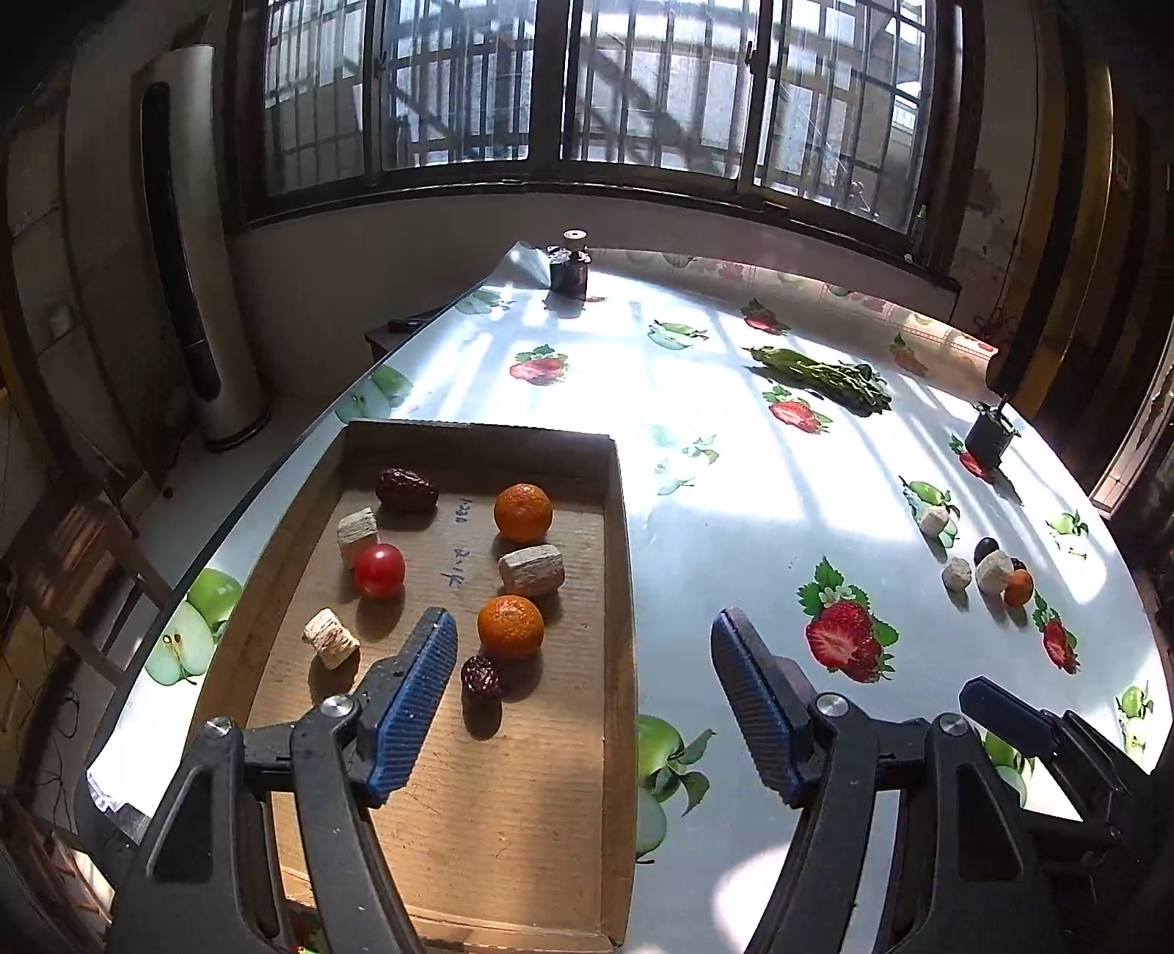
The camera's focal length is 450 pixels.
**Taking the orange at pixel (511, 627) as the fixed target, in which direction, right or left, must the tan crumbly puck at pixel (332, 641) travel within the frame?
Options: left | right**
right

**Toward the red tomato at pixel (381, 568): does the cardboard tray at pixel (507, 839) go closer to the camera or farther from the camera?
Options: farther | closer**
farther

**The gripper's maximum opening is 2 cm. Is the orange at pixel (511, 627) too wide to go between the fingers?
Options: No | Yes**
Yes

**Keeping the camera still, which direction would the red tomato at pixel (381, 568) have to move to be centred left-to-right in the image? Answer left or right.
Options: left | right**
right

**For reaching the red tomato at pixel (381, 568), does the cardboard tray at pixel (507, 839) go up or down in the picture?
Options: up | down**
up

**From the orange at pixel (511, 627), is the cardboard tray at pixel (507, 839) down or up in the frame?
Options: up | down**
down

